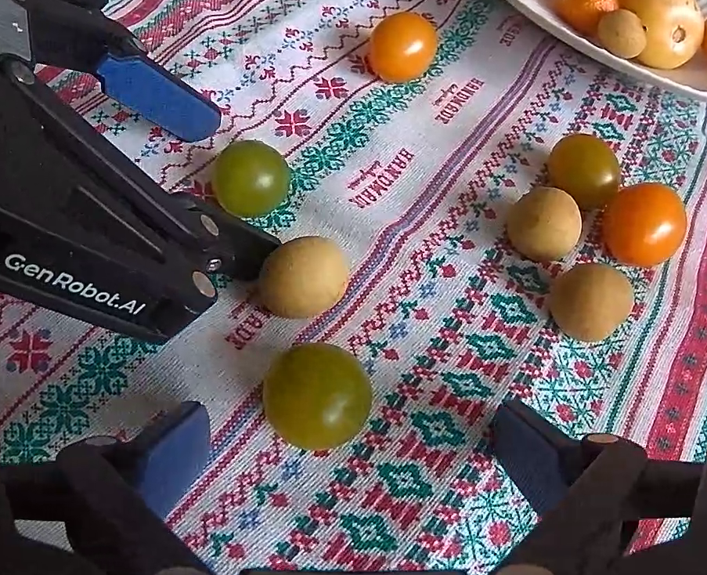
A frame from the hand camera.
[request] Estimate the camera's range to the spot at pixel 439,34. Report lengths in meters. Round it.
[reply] Looks like 0.29m.
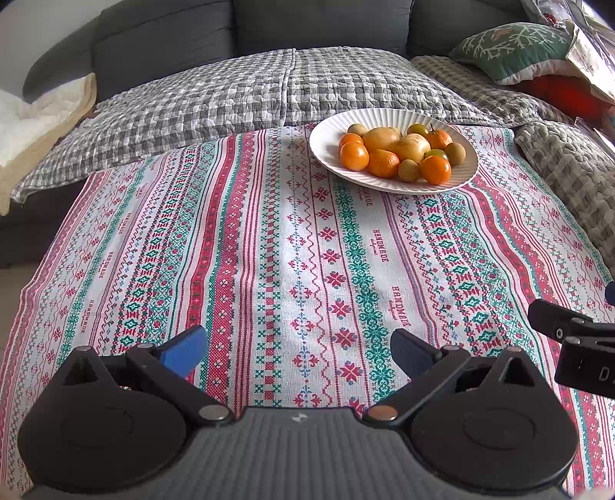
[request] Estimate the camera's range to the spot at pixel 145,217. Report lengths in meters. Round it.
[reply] Looks like 0.33m.
